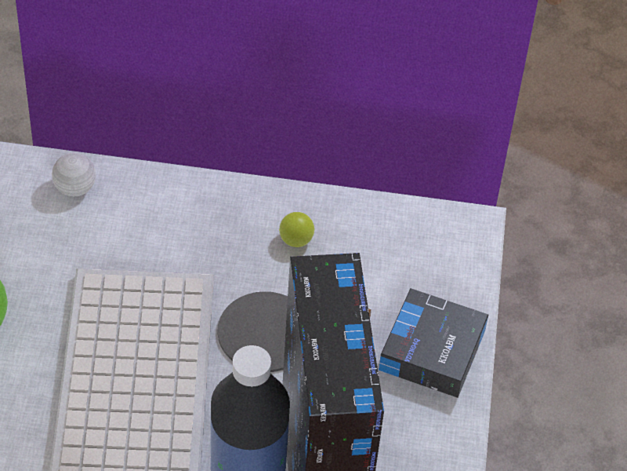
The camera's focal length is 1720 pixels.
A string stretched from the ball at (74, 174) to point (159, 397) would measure 0.26 metres.
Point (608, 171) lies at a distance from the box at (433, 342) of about 1.17 metres.
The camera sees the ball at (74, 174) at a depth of 1.66 metres.
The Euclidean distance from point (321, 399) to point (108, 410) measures 0.30 metres.
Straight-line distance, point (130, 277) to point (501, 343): 0.96 metres.
